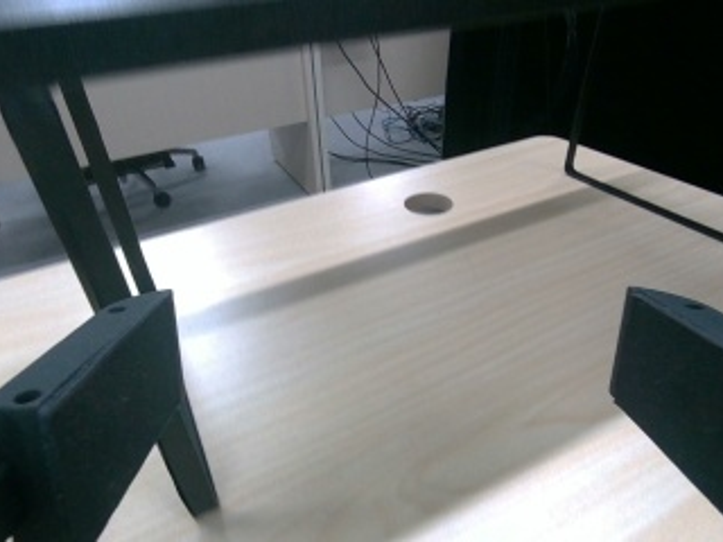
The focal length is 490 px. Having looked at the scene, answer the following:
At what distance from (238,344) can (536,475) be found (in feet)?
0.687

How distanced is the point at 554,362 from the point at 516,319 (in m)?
0.047

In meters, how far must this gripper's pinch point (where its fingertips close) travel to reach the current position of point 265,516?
0.186

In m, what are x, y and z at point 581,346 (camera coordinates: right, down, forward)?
(0.150, 0.052, 0.334)

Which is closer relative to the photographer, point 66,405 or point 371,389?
point 66,405

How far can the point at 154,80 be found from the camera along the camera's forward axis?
139.3cm

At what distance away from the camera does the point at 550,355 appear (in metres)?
0.327

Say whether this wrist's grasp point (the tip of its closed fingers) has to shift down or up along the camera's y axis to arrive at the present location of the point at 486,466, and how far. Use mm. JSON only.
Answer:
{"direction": "down", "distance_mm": 98}

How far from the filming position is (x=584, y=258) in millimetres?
422

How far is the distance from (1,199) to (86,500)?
240.0cm

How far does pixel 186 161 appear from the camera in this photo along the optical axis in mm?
2263

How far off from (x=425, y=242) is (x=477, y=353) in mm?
147

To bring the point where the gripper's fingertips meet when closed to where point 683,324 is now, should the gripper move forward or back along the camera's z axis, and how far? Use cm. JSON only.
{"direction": "back", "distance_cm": 3.5}

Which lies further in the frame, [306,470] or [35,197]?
[35,197]

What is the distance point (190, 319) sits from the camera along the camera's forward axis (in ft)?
1.230

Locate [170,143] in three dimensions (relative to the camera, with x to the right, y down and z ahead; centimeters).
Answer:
(-58.9, -39.4, 150.6)

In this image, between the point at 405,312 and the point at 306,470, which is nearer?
the point at 306,470

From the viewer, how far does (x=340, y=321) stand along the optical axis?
1.194 feet

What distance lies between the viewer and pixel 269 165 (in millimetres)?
2177

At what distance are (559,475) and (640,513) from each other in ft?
0.128

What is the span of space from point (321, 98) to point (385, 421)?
58.76 inches

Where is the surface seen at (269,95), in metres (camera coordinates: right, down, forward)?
(-0.292, -0.559, 1.562)

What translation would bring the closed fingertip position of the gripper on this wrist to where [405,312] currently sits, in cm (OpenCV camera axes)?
(2.5, 2.4, 25.7)

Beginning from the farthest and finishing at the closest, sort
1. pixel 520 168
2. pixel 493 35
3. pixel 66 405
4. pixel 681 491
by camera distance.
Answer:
pixel 493 35
pixel 520 168
pixel 681 491
pixel 66 405

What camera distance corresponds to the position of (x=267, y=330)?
0.360 metres

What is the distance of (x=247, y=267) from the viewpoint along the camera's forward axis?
430 millimetres

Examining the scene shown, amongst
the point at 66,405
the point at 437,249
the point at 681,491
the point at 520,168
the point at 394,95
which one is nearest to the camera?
the point at 66,405
